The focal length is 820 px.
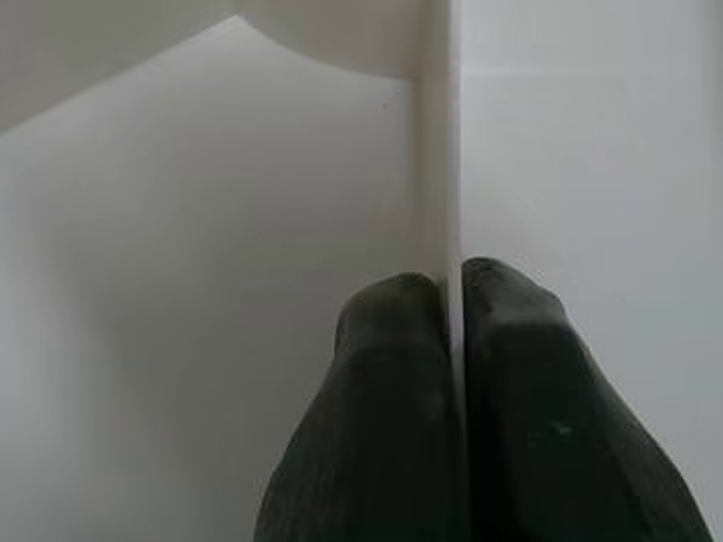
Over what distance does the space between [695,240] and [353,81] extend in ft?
0.192

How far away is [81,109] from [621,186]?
8.6 centimetres

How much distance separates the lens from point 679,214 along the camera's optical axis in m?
0.118

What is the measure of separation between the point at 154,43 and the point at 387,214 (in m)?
0.048

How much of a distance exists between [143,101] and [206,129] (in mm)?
12

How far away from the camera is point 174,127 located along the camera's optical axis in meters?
0.132

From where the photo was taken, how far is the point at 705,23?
0.125 metres

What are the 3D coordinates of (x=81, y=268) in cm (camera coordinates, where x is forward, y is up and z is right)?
(12.7, 0.0, -4.3)

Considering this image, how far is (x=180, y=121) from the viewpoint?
132 mm

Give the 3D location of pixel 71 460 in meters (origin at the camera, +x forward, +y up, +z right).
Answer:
(0.122, -0.028, -0.043)

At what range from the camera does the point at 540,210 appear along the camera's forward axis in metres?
0.117

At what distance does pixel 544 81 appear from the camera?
12.2 cm

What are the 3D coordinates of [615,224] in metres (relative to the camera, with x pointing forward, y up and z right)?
(0.117, 0.007, 0.036)

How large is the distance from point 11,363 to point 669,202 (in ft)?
0.330

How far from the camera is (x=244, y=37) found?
136 millimetres

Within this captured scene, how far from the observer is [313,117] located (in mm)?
131

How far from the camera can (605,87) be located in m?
0.122

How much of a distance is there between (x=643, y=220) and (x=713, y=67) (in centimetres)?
2.8
